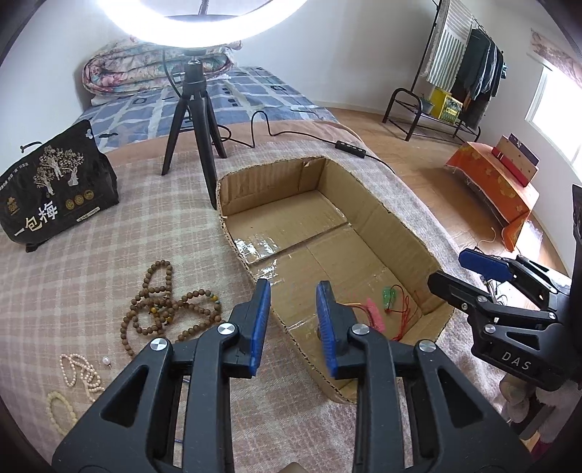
The brown beads @ 167,309 lies at a distance from point 350,81 of about 198.9 centimetres.
The camera sees the brown beads @ 167,309 at a depth of 19.4 centimetres.
Relative to the camera, point 350,81 is deeper than point 294,278 by 130.3 centimetres.
distance from point 396,345 to point 315,176 is roughly 27.9 centimetres
Taking depth into account, point 351,326 and point 279,174 are 23.9 centimetres apart.
